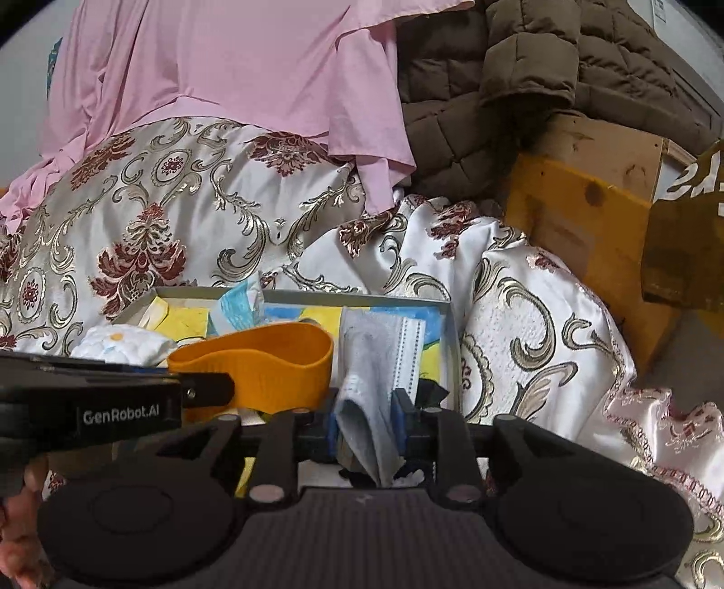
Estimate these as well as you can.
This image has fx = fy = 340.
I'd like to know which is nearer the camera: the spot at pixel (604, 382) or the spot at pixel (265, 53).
Looks like the spot at pixel (604, 382).
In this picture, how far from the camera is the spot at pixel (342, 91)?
Looks like 45.3 centimeters.
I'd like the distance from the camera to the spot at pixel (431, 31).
I'd say 39.4 centimeters.
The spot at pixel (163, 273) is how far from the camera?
Somewhere near 38.2 centimeters.
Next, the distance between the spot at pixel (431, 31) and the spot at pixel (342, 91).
roughly 18.5 centimeters
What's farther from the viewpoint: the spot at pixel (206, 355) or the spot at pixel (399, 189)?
The more distant is the spot at pixel (399, 189).
